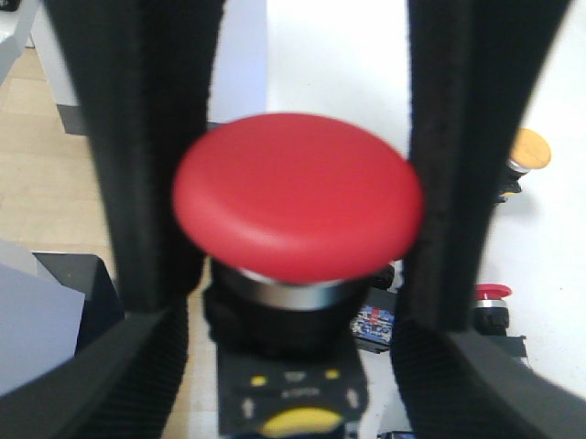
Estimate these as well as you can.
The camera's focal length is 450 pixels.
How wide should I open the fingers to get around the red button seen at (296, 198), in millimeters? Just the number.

40

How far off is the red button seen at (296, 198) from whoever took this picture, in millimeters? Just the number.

69

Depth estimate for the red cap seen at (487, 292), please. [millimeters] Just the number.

337

